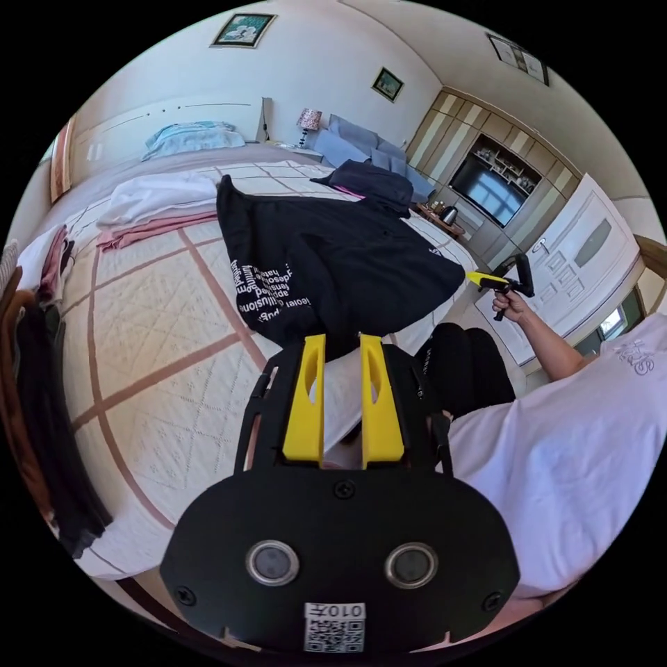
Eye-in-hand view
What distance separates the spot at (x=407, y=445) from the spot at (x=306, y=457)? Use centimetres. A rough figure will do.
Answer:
Close to 4 cm.
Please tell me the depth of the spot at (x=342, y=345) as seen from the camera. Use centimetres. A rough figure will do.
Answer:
Somewhere near 22 cm.
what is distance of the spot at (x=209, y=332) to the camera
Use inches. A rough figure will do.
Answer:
Close to 7 in.
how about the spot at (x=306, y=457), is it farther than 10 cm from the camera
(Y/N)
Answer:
N
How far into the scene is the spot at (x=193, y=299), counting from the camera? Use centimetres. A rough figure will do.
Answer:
18 cm.
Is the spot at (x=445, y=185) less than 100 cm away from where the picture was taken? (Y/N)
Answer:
N
